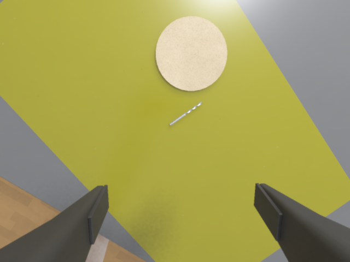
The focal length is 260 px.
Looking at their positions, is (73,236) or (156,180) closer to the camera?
(73,236)

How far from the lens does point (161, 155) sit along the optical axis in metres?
0.404

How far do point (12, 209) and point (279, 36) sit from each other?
4.363 ft

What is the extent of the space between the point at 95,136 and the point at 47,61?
0.406 feet

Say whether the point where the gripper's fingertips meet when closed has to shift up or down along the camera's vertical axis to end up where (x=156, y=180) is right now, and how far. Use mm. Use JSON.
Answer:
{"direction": "down", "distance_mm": 33}

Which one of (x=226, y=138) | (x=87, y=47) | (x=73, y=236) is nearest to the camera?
(x=73, y=236)

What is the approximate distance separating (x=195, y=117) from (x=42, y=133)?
225 mm

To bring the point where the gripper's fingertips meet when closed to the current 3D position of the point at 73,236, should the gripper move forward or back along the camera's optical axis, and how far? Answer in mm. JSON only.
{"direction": "back", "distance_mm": 63}

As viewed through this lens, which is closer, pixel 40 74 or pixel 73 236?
pixel 73 236

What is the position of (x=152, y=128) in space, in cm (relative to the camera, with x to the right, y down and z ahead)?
(-3.3, -0.4, 39.4)

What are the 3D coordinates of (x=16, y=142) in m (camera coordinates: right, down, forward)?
(-0.231, 0.016, 0.384)

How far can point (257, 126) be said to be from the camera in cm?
40.5

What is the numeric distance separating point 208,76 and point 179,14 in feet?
0.312

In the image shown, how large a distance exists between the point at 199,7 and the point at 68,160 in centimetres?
29.1

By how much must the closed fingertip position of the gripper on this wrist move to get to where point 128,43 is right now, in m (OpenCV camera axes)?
(-0.070, -0.166, 0.184)

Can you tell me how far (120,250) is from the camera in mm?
1304

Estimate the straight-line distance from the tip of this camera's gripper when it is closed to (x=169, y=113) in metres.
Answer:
0.221

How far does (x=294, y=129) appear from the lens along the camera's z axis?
41.0cm

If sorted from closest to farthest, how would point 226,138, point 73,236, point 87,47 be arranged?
point 73,236 → point 87,47 → point 226,138

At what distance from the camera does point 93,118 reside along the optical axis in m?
0.384

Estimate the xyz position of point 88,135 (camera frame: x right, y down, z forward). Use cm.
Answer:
(-12.8, 0.7, 38.9)

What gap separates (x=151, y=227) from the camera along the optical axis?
42.9 centimetres

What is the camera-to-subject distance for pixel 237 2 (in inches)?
14.34

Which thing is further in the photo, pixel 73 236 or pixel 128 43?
pixel 128 43

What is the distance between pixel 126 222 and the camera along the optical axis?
42.3 cm

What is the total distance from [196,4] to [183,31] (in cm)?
4.0

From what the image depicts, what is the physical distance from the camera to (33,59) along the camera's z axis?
361 millimetres
